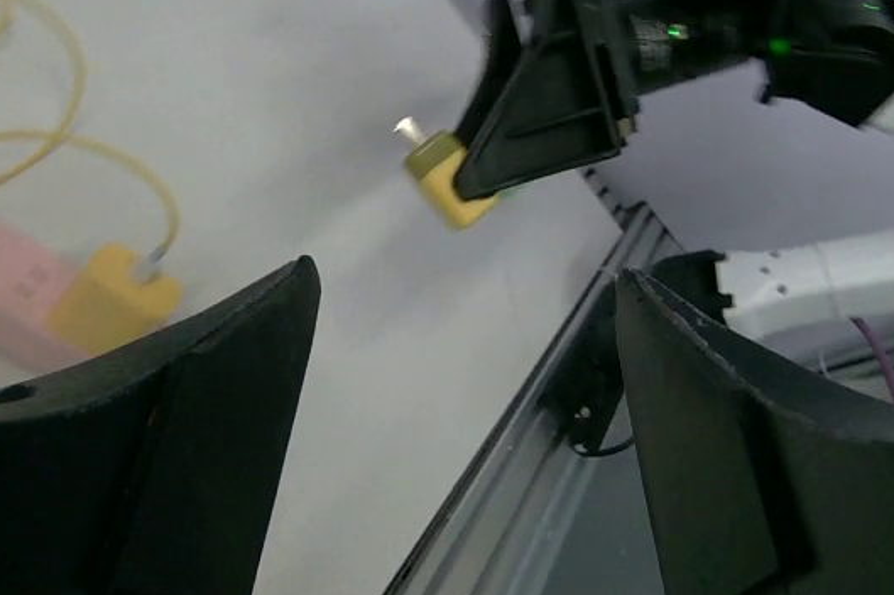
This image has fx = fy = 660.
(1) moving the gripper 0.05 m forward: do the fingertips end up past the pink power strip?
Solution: no
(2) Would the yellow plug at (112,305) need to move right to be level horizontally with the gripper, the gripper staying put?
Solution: yes
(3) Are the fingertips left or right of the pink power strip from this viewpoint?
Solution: right
